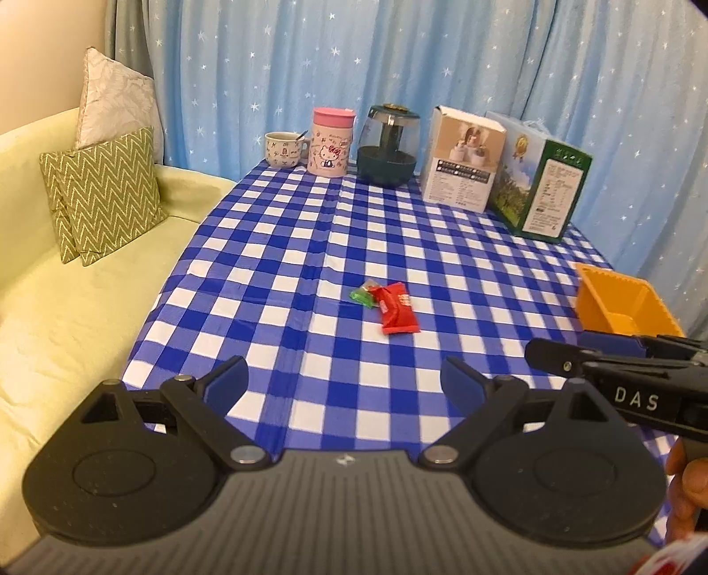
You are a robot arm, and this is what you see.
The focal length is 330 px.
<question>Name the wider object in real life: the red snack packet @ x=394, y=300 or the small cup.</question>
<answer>small cup</answer>
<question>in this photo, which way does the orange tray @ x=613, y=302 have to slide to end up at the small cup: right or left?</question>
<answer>left</answer>
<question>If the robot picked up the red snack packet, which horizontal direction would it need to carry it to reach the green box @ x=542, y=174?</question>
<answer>right</answer>
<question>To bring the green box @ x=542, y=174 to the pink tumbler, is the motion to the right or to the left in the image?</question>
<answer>left</answer>
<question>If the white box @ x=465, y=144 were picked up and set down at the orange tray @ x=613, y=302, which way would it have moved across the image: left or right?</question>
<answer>right</answer>
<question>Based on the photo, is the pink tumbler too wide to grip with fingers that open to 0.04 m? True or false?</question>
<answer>true</answer>
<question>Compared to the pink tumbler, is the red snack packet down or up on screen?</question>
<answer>down</answer>
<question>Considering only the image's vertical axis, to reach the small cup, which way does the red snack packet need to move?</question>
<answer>up</answer>
